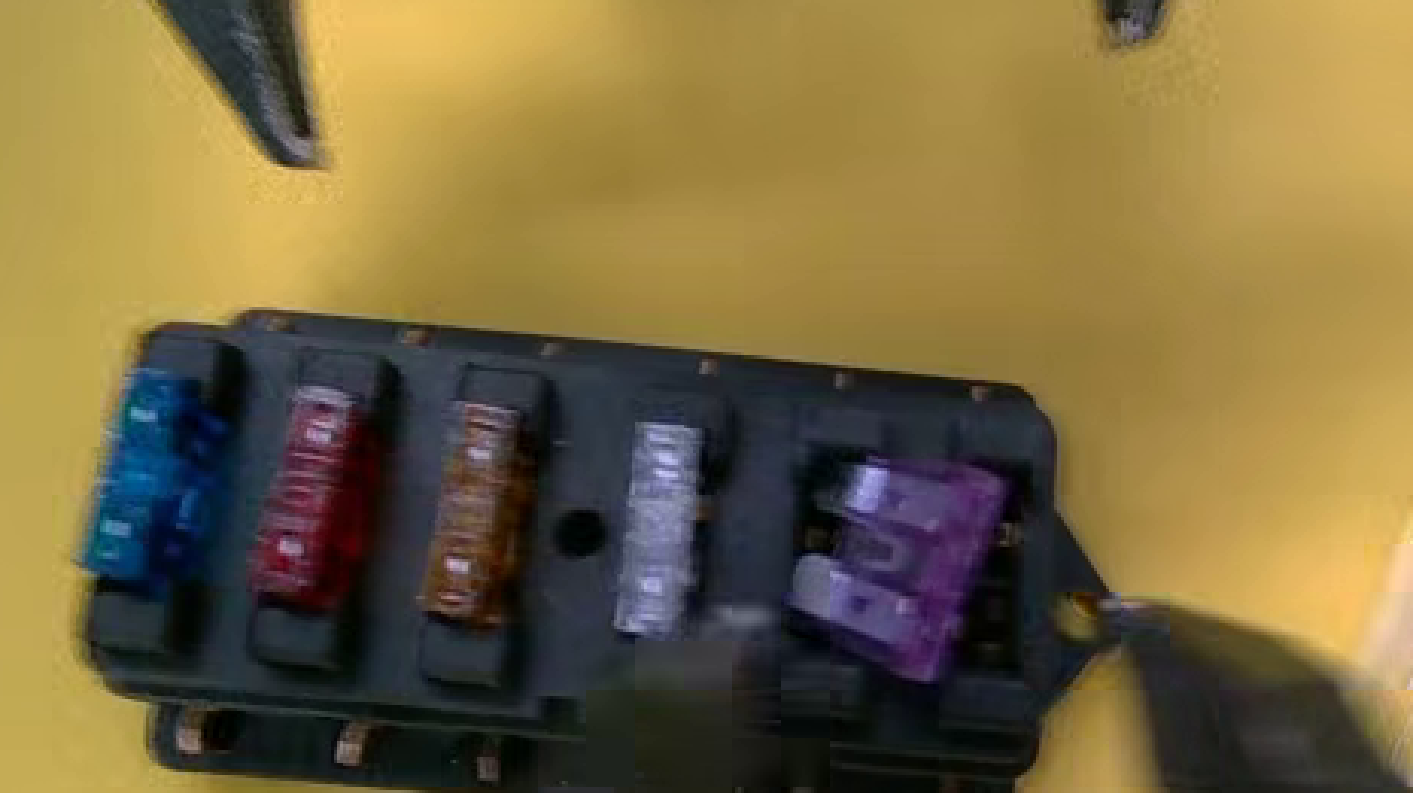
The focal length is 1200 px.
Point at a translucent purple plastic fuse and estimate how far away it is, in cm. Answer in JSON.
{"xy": [885, 597], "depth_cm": 10.7}
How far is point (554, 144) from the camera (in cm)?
14.1
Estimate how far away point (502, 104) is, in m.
0.141
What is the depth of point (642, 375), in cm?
11.7
